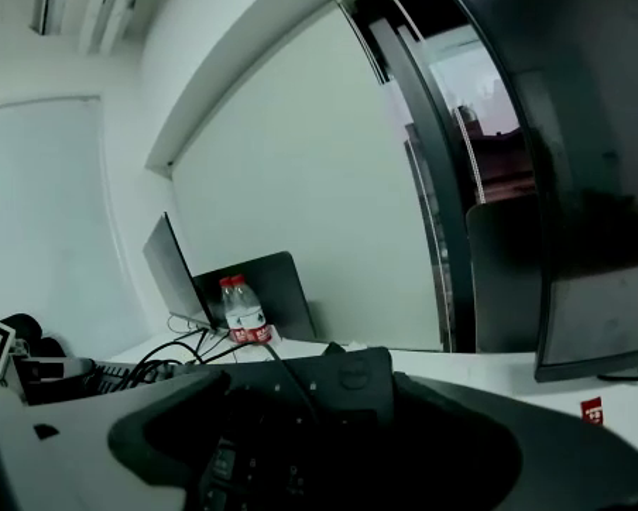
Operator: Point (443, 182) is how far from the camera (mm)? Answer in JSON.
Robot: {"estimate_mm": 507}
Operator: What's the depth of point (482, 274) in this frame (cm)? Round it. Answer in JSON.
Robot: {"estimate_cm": 26}
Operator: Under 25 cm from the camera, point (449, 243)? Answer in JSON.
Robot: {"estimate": false}
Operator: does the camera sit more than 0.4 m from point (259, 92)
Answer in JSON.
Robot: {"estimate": true}
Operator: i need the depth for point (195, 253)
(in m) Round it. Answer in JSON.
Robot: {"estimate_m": 1.13}
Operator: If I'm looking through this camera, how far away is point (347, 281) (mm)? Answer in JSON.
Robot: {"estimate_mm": 634}
